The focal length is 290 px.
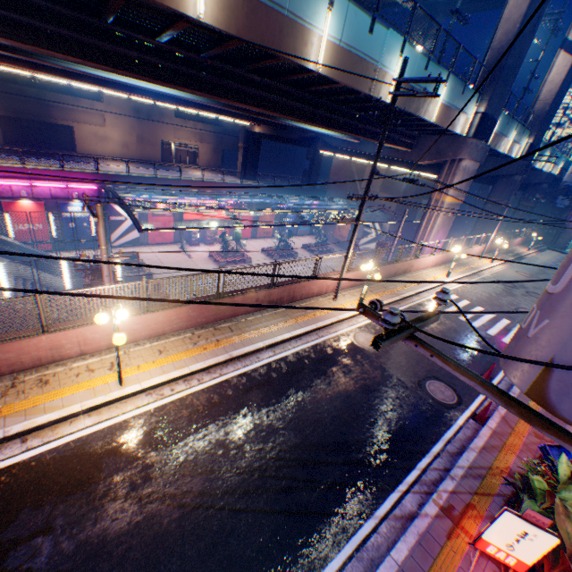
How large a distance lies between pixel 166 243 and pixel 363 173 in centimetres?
2693

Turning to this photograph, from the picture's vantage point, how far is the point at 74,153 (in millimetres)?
39594

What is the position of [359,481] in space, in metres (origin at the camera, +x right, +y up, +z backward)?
(1.78, -4.71, -6.89)

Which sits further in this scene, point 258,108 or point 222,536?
point 258,108

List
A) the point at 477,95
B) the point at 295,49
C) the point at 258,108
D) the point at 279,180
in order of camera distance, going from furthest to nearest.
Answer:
1. the point at 279,180
2. the point at 477,95
3. the point at 258,108
4. the point at 295,49

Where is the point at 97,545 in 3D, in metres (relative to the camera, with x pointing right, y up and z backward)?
(-3.33, -4.59, -5.05)

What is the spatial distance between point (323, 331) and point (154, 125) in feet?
154

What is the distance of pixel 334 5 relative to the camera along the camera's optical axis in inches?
420

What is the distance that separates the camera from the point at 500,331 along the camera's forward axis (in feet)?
50.3

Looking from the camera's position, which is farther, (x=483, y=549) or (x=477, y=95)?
(x=477, y=95)

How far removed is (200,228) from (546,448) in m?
19.0

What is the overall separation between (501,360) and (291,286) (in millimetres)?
11083

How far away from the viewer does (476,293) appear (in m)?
19.8

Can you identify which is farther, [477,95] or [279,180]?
[279,180]

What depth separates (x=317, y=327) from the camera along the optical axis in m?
12.1

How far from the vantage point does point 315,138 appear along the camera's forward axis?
3300 cm

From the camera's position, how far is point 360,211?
1246 cm

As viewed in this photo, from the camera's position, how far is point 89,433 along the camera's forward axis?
265 inches

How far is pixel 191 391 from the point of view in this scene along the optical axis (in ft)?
27.3

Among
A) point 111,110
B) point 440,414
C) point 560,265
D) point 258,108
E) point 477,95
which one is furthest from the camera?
point 111,110

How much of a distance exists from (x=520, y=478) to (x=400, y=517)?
281 cm

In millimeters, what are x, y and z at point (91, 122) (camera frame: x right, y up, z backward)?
(-26890, 22563, -39562)

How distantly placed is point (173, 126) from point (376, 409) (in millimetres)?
51364
